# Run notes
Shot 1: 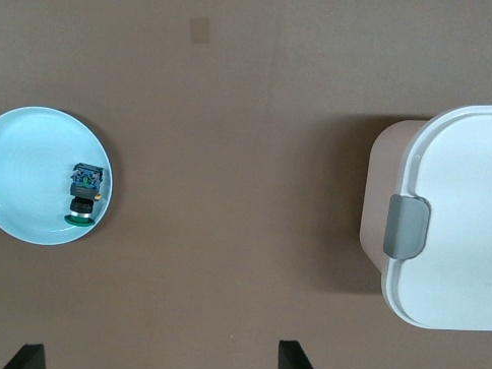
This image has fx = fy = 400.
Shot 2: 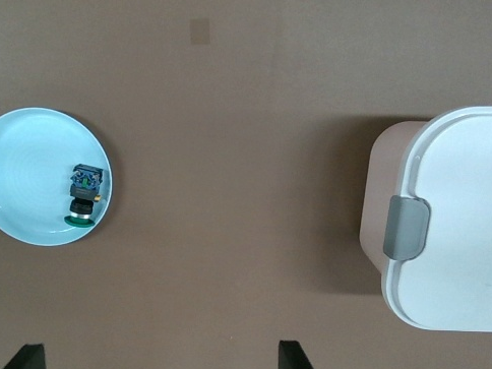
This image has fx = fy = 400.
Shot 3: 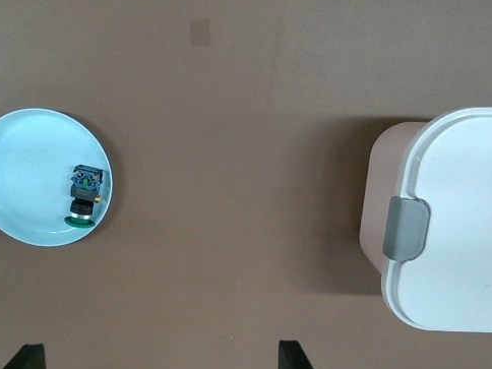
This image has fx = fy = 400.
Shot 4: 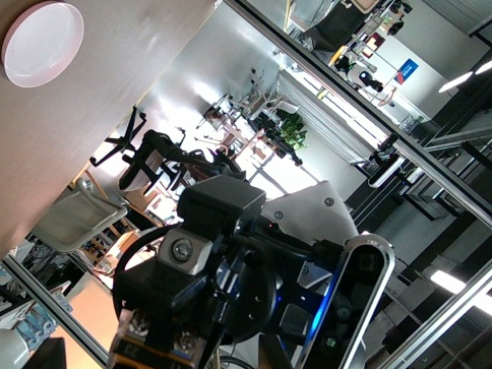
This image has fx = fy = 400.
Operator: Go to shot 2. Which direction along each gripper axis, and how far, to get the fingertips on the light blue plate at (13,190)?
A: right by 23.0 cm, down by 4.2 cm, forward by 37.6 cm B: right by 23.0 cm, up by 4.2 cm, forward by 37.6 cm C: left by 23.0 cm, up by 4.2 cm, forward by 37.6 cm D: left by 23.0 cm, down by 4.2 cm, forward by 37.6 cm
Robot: C
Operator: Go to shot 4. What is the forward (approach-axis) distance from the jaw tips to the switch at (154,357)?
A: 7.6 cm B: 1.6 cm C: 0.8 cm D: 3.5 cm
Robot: A
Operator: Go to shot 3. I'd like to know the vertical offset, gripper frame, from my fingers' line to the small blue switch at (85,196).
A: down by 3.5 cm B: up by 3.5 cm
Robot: B
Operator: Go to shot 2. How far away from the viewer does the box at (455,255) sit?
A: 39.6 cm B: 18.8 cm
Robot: A
